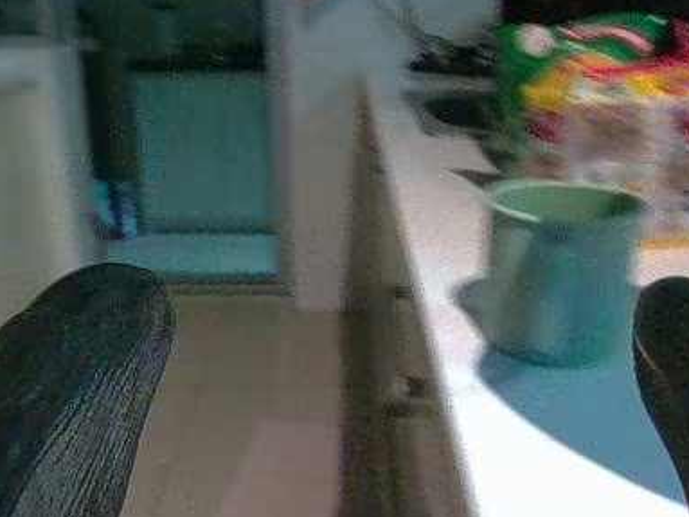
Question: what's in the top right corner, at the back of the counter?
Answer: It's a blurry, colourful package with green, red and yellow on it.

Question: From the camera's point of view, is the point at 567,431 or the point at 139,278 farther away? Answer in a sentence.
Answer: The point at 567,431 sits farther back.

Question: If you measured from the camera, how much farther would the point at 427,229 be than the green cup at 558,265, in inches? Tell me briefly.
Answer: Roughly 9.7 in farther from the camera.

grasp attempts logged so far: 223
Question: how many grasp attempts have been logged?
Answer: 223 grasp attempts

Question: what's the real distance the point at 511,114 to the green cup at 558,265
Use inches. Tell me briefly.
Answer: Just about 11.6 in.

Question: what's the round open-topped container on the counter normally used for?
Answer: holding drinks

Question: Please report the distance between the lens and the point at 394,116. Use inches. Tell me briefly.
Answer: About 44.4 in from the camera.

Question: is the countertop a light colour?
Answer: yes, it's white

